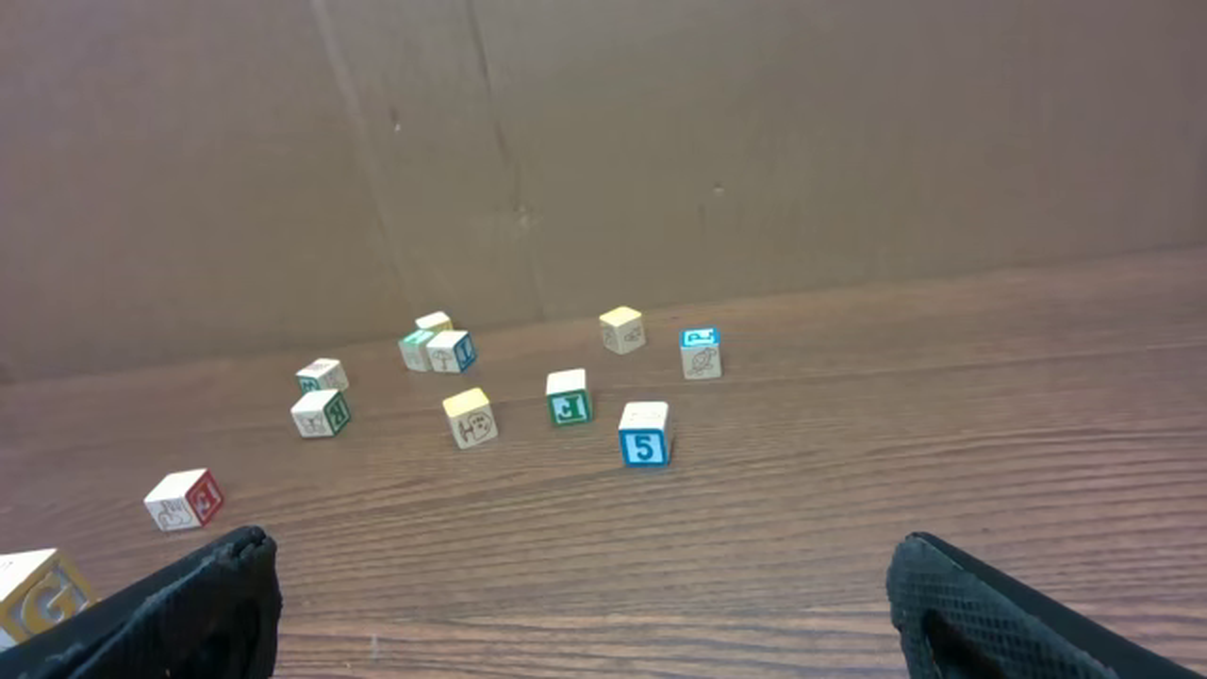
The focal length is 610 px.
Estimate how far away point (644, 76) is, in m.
0.53
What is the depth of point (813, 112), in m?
0.53
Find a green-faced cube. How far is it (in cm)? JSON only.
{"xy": [568, 397], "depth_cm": 45.4}
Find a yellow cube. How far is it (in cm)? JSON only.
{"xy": [44, 587], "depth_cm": 22.5}
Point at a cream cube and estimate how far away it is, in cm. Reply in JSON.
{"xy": [466, 408], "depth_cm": 45.3}
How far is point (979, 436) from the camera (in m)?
0.37
